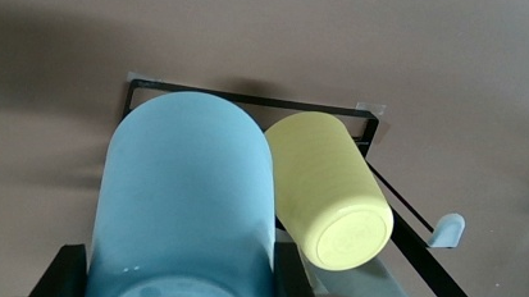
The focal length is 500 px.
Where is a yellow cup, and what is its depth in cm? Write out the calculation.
Pixel: (329, 195)
Endpoints: (281, 120), (364, 262)
Apparent span = √((364 − 281)² + (262 − 120)²) = 164 px
True span ≈ 10.4 cm
Distance from the camera = focal length × true span ÷ apparent span = 500 × 10.4 ÷ 164 = 31.7 cm
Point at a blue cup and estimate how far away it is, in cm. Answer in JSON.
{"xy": [182, 241], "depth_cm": 13.6}
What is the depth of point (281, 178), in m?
0.320
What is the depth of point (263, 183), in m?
0.177
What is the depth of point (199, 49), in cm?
39.7
